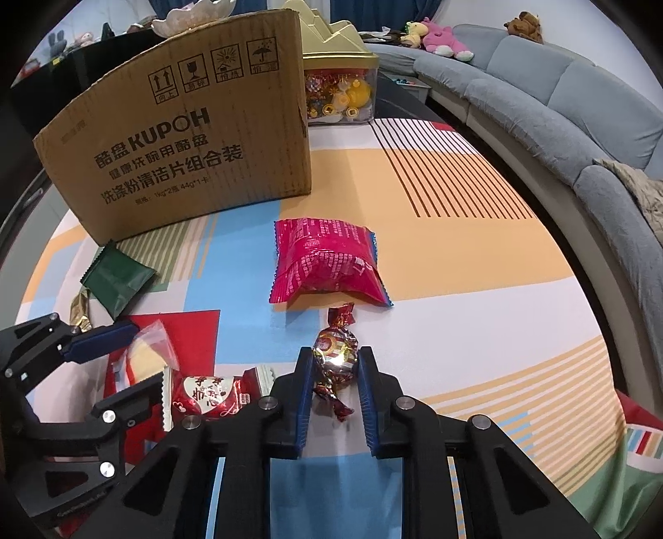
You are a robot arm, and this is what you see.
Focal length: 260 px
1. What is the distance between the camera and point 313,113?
About 27.4 cm.
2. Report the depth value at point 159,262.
About 17.3 cm.
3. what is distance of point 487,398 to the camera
About 11.5 cm.
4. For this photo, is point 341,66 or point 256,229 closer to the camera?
Point 256,229.
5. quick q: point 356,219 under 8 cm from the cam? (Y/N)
N.
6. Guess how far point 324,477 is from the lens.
About 9.8 cm.
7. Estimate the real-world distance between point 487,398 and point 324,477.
About 9.7 cm.
